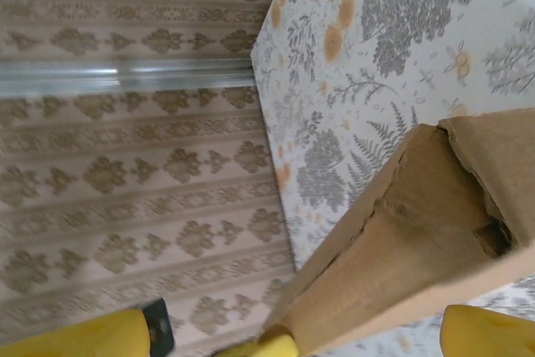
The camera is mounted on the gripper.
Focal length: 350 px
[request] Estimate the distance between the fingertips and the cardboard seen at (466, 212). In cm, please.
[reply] 5.3
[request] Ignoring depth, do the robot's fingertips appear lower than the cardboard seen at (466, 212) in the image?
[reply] yes
